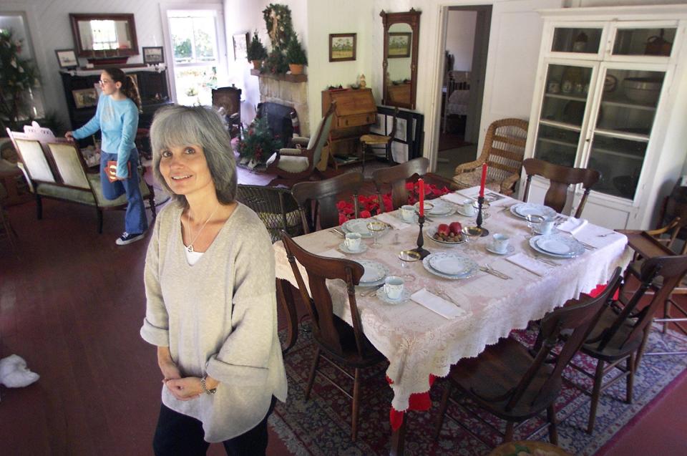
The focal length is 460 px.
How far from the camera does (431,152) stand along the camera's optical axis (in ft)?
19.3

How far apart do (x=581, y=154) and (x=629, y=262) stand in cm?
159

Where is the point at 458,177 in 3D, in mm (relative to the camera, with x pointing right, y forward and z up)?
(1145, 4559, 499)

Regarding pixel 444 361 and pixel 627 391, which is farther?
pixel 627 391

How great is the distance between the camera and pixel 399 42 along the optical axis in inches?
233

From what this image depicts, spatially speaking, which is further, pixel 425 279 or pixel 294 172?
pixel 294 172

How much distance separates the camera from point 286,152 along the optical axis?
5348mm

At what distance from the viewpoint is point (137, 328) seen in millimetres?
2969

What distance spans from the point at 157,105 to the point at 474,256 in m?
6.15

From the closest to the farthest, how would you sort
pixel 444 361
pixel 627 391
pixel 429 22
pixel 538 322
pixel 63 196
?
1. pixel 444 361
2. pixel 627 391
3. pixel 538 322
4. pixel 63 196
5. pixel 429 22

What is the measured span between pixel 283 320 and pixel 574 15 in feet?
10.2

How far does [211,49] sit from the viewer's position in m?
7.88

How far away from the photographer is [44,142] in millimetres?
4250

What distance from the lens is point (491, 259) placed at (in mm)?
2170

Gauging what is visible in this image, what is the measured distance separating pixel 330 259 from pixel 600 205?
2.93 metres

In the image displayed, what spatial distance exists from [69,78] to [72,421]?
537 cm

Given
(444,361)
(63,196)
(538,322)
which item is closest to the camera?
(444,361)

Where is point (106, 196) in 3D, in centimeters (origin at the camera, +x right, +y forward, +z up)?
(-211, 407, 28)

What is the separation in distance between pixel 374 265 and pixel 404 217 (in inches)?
23.6

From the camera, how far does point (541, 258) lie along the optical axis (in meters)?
2.16

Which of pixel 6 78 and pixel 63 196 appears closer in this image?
pixel 63 196

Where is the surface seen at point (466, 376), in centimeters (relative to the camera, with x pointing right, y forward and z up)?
(51, 188, -61)

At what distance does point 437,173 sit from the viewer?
19.8ft
